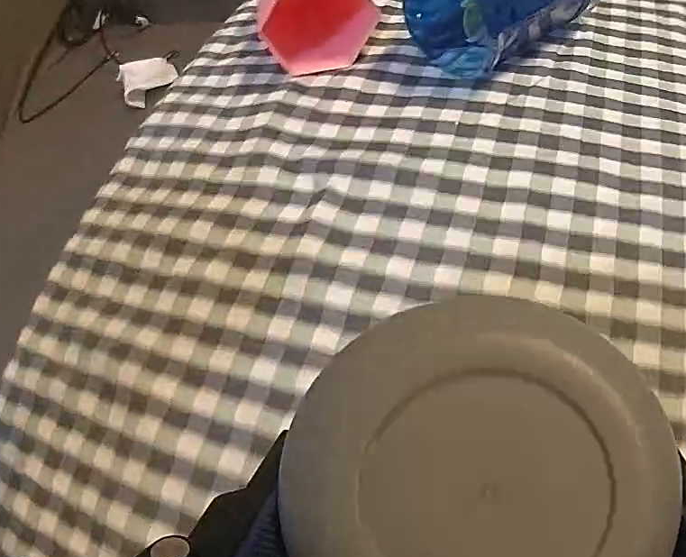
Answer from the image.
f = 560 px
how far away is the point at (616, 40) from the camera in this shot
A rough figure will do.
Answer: ~29 cm
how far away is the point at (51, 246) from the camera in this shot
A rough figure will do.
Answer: ~61 cm
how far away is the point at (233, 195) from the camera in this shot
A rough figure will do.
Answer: ~27 cm
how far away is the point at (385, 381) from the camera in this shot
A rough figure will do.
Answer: ~9 cm
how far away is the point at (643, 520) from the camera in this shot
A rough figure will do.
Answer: ~7 cm
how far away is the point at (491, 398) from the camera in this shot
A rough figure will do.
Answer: ~8 cm
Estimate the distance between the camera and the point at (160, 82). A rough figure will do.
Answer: ~70 cm
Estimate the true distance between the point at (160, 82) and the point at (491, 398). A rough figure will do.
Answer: ~74 cm
